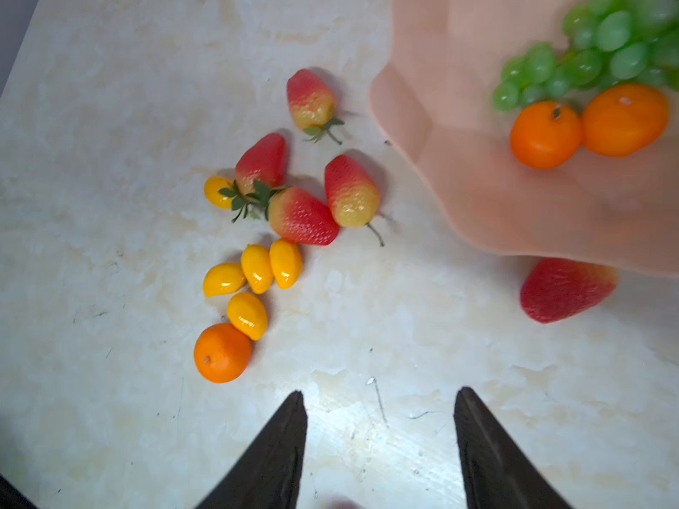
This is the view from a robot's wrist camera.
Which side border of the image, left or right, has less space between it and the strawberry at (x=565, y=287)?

Right

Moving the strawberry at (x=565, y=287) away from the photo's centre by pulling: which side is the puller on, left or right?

Right

